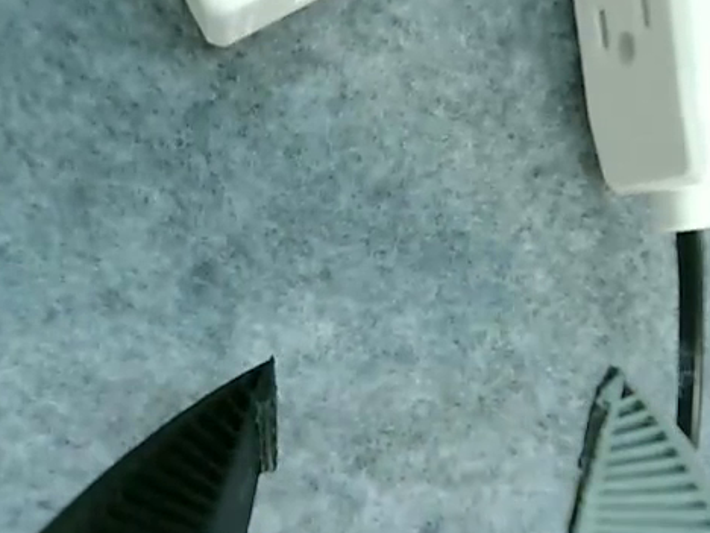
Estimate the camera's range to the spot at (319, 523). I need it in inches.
5.4 inches
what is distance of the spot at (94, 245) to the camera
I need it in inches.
4.9 inches
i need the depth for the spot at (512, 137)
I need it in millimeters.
136 millimeters
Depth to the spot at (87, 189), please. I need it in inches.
4.9 inches
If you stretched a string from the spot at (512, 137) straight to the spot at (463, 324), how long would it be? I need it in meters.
0.038 meters
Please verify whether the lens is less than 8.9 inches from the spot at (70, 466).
yes
